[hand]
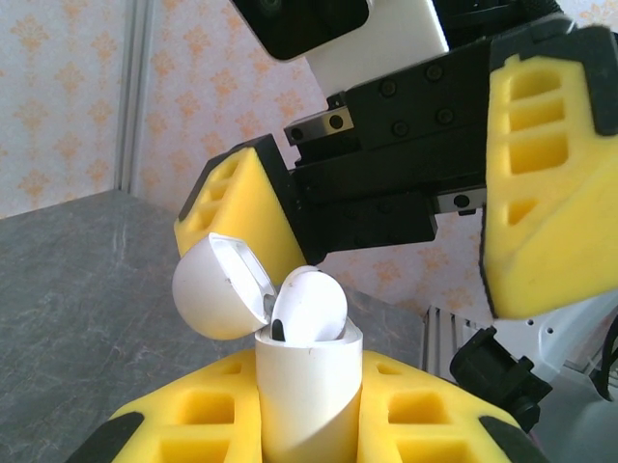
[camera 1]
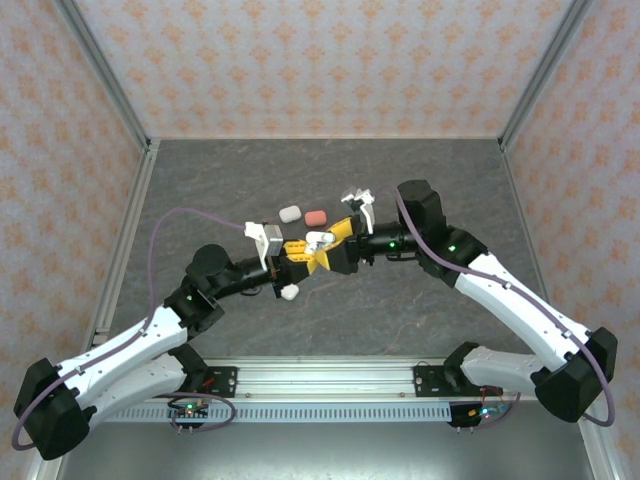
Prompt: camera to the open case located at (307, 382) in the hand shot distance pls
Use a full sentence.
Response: The estimated depth of the open case located at (307, 382) in the hand shot from the camera is 65 millimetres.

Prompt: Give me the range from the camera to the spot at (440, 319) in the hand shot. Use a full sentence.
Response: In camera coordinates, the spot at (440, 319) in the hand shot has a depth of 710 millimetres.

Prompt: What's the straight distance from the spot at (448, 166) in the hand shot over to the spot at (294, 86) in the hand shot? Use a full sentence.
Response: A straight line from the spot at (448, 166) in the hand shot to the spot at (294, 86) in the hand shot would be 620 millimetres long.

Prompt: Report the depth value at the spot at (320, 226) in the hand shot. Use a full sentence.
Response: The depth of the spot at (320, 226) in the hand shot is 178 millimetres.

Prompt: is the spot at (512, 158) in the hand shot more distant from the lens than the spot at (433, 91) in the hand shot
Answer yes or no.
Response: no

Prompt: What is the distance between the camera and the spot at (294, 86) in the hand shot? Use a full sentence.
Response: The camera sees the spot at (294, 86) in the hand shot at a depth of 704 millimetres.

